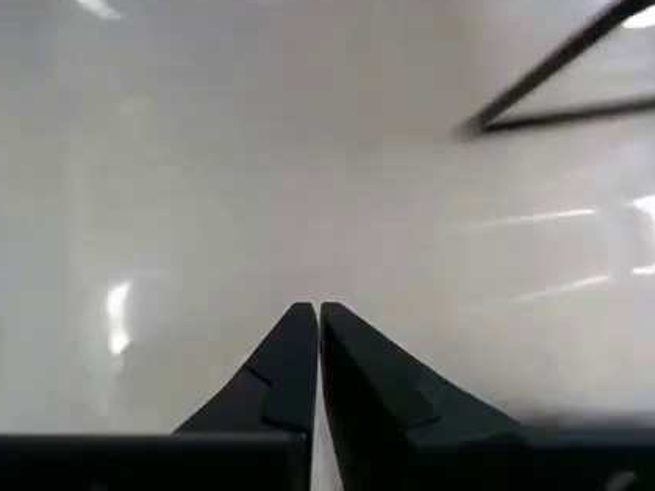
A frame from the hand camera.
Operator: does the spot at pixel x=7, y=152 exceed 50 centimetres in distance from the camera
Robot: Nope
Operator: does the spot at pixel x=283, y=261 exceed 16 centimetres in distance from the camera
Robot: Yep
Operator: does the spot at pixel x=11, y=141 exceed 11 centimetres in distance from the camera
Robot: Yep
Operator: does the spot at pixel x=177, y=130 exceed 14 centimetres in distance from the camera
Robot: Yep
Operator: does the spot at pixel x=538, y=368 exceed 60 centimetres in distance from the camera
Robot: Nope
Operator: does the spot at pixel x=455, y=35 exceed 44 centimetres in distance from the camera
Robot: Nope
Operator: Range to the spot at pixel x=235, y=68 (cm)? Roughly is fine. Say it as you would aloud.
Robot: Twenty-nine centimetres
